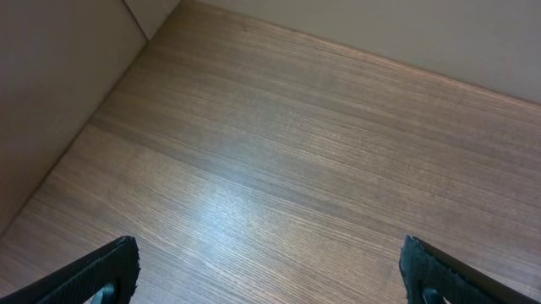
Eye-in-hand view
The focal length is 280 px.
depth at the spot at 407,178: 0.35 metres
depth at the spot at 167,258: 0.34 metres
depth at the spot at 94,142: 0.41 metres
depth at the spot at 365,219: 0.33 metres
